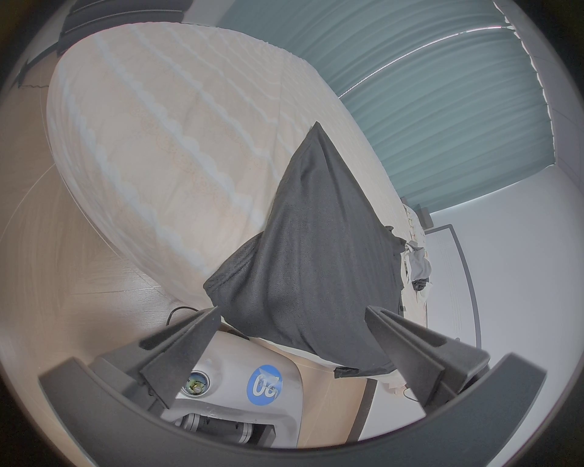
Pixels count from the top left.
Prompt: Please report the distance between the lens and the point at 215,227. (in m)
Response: 0.138 m

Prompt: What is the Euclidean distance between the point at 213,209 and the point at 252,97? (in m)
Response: 0.235 m

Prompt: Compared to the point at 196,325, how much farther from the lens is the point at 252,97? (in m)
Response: 0.154 m

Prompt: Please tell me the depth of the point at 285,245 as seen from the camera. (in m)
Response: 0.178 m

